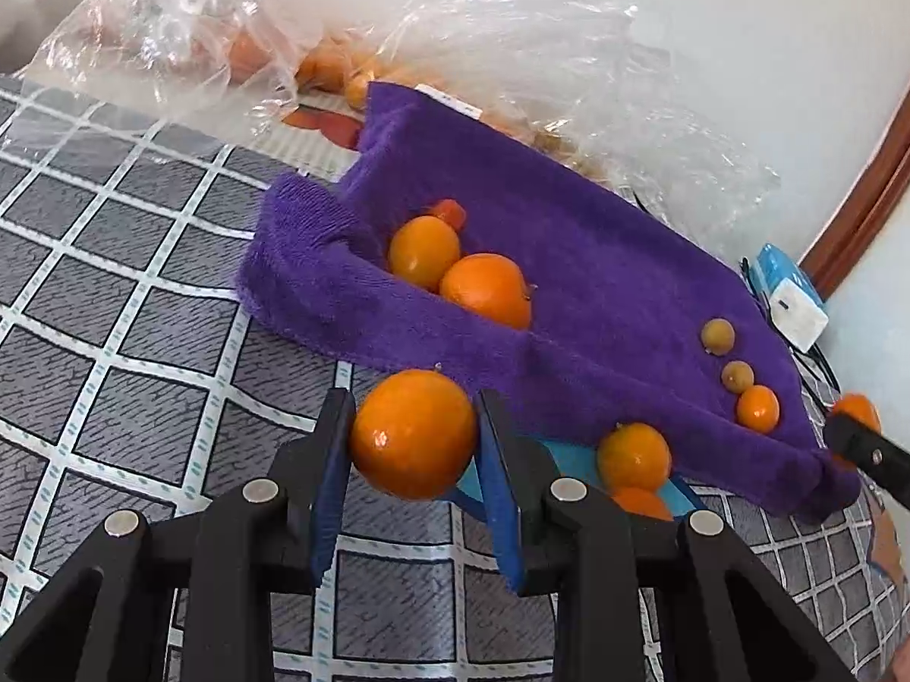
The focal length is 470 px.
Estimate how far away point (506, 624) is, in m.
0.116
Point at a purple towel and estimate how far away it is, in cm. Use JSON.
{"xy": [624, 295], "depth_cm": 29.3}
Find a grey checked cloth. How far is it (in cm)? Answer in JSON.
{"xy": [38, 353], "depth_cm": 11.7}
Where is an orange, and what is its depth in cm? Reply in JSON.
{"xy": [413, 436], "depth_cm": 9.9}
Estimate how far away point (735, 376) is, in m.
0.255
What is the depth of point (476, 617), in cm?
11.6
